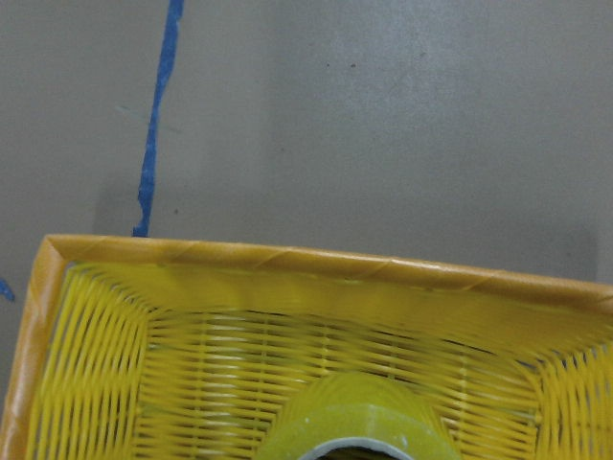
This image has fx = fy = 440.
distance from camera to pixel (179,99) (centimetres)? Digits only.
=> 27.9
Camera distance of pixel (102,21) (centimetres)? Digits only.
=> 29.0
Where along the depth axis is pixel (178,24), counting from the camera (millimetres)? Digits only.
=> 284
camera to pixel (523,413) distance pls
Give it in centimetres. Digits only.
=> 23.1
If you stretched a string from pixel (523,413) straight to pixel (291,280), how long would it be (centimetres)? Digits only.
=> 14.4
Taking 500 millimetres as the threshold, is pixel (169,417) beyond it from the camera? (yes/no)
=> no
